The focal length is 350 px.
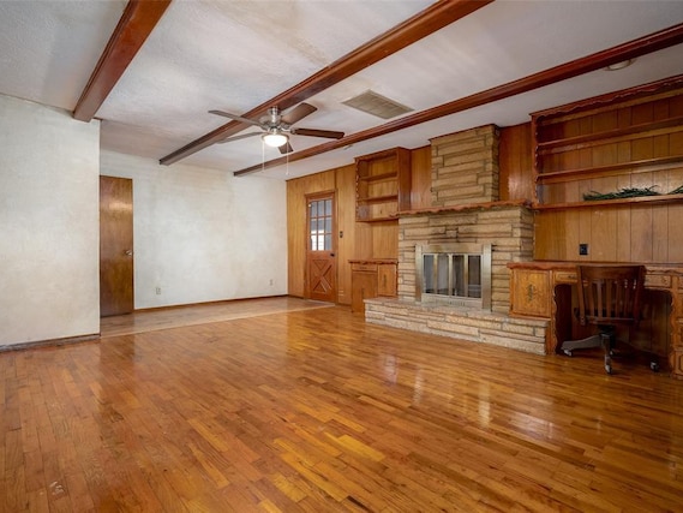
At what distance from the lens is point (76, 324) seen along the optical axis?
4259 millimetres

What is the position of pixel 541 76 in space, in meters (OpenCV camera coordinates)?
(1.84, -1.65, 3.19)

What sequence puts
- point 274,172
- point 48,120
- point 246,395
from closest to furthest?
point 246,395
point 48,120
point 274,172

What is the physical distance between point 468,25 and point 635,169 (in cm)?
258

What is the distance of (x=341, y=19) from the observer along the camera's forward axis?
2.46 m

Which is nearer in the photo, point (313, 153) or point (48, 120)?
point (48, 120)

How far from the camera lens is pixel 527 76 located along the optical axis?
3259 mm

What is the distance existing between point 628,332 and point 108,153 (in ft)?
25.6

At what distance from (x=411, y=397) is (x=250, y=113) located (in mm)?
3462

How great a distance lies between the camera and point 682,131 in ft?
11.2

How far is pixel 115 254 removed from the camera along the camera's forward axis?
5.96 m

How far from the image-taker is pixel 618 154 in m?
3.79

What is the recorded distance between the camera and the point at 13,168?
387 centimetres

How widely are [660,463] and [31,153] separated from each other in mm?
6017

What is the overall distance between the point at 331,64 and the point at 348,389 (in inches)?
108

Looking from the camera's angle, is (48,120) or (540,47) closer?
(540,47)

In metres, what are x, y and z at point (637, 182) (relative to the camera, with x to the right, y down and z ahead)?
(3.14, -0.79, 3.68)

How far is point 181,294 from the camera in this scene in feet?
22.2

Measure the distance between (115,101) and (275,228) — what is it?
4598 millimetres

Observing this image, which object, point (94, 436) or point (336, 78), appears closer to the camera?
point (94, 436)

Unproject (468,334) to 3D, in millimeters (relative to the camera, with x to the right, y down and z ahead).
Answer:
(1545, 948, 4234)

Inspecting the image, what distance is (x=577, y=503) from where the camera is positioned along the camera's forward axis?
150cm

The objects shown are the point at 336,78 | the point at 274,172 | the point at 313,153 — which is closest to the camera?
the point at 336,78
